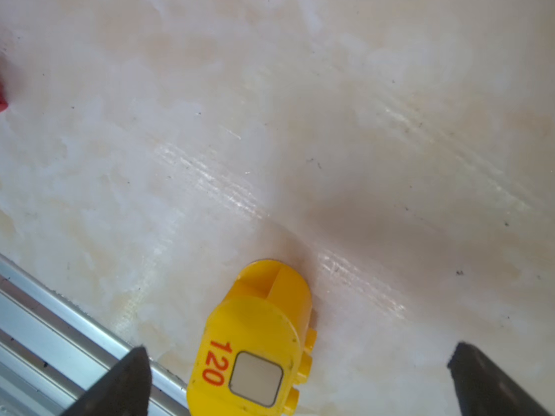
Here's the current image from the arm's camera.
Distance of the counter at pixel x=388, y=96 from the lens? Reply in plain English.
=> 12.6 centimetres, roughly.
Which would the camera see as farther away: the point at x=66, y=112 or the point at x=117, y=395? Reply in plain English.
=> The point at x=66, y=112 is further.
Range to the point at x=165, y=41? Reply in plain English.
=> The depth is 14.1 centimetres.
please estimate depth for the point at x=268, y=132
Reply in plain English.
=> Its depth is about 14.1 centimetres.
